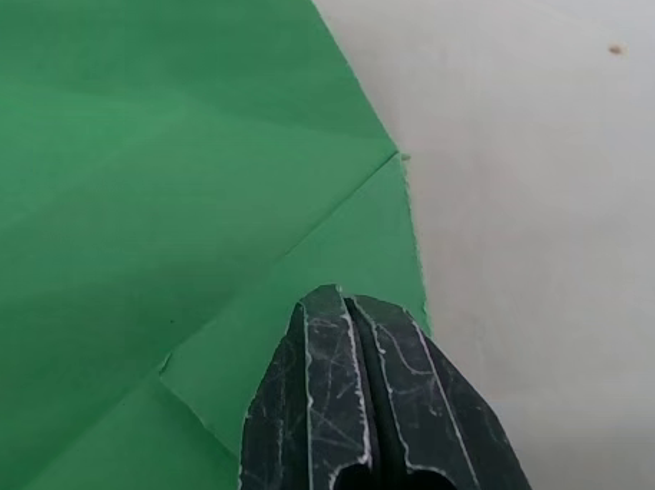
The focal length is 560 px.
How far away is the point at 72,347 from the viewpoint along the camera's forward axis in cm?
10.3

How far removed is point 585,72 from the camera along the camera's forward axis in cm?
16.3

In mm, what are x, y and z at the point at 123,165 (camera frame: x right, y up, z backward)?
(-46, 18, -124)

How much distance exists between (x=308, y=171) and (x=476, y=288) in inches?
1.76

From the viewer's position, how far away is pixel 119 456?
92 millimetres

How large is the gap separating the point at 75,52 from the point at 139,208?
0.053 meters

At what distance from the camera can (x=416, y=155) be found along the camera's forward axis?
5.40 inches

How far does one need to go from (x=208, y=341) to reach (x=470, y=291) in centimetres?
5.5

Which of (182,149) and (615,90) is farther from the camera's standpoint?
(615,90)

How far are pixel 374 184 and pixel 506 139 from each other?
0.137ft

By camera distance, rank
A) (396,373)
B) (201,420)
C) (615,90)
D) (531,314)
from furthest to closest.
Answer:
(615,90) > (531,314) > (201,420) > (396,373)

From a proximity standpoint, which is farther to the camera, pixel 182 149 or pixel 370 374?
pixel 182 149

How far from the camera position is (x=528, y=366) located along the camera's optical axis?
112 mm

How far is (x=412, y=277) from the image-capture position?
11.3 centimetres

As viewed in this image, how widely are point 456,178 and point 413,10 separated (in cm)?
6.4

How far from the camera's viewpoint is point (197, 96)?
135 mm

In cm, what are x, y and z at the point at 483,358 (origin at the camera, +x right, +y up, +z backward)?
(3.1, -2.3, -11.2)

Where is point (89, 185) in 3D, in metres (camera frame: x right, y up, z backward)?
(-0.052, 0.013, -0.121)

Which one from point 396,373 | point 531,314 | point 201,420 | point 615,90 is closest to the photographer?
point 396,373

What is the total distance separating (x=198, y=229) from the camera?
116 mm

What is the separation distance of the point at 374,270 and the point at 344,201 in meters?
0.018

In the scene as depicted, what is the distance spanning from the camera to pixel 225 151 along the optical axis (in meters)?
0.127

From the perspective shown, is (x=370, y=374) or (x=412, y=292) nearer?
(x=370, y=374)
